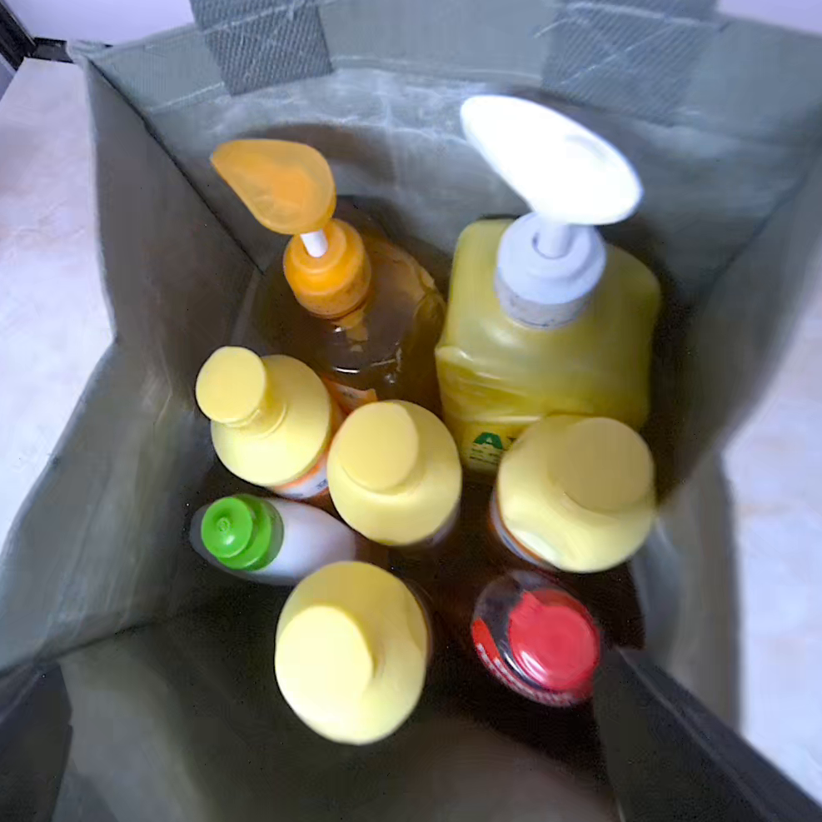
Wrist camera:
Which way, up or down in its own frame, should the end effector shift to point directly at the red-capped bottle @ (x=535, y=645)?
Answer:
In gripper coordinates, pointing straight at the red-capped bottle @ (x=535, y=645) requires the gripper to move down.
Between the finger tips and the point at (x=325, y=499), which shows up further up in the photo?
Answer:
In the photo, the point at (x=325, y=499) appears further up.
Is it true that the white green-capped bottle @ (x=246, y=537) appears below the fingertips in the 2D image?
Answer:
No.
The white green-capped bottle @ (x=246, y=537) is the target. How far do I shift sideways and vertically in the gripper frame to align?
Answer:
Go 3.6 centimeters to the left and 6.9 centimeters down.
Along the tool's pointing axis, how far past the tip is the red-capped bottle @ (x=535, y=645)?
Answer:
Approx. 7.0 centimeters.
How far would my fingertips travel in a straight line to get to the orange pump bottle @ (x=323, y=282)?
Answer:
approx 15.9 centimeters
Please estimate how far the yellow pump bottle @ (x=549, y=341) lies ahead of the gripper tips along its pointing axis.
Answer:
Approx. 12.5 centimeters.
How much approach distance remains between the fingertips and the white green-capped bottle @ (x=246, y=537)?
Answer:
Roughly 11.2 centimeters ahead of the tips.
